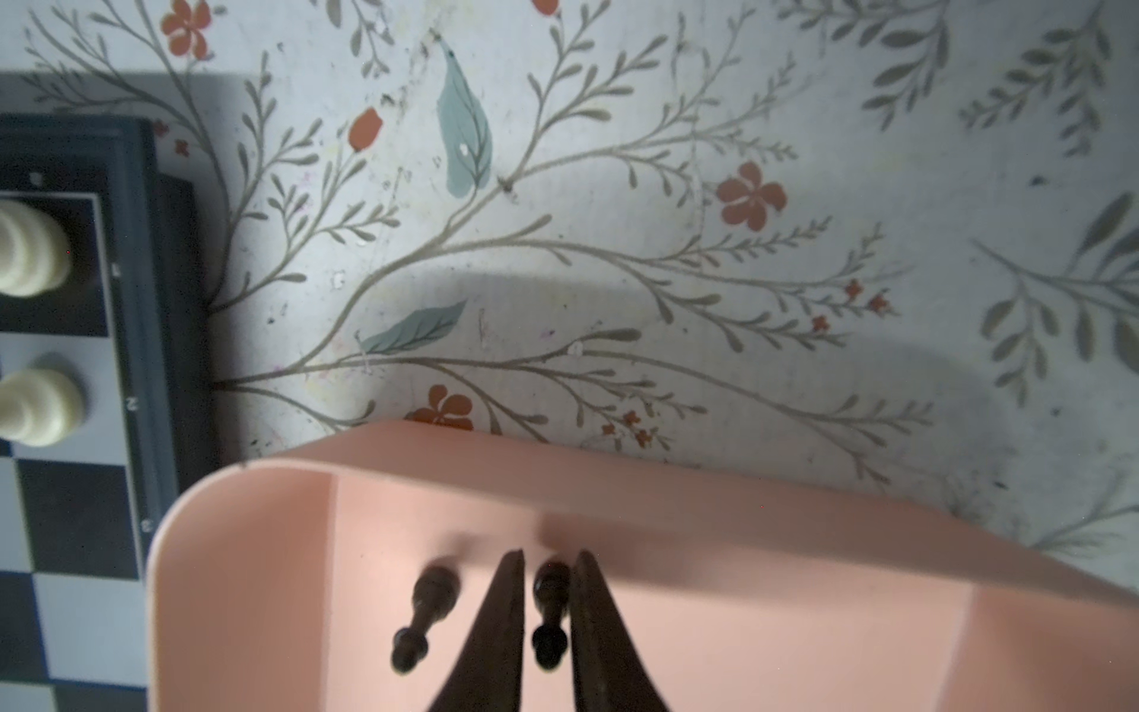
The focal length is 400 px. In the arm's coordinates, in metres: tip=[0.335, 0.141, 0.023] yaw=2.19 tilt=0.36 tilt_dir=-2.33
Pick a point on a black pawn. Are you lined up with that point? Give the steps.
Black pawn: pixel (551, 579)
Going straight down, the gripper lands at: (547, 546)
Offset right in the image: about 0.001 m
Offset up in the image: about -0.006 m
Image right, in the arm's axes = (cos(yaw), sin(yaw)) = (cos(2.19), sin(2.19)) = (-0.580, 0.814)
Image up, in the arm's axes = (-sin(yaw), cos(yaw)) = (-0.814, -0.580)
Move = offset right * image right + offset up * image up = 0.001 * (-0.580, 0.814) + (-0.006) * (-0.814, -0.580) = (0.004, 0.004) m
New position = tip + move = (0.335, 0.141) + (0.004, 0.004) = (0.339, 0.145) m
Distance to move = sqrt(0.004^2 + 0.004^2) = 0.006 m
Lined up (within 0.02 m)? 0.006 < 0.02, so yes
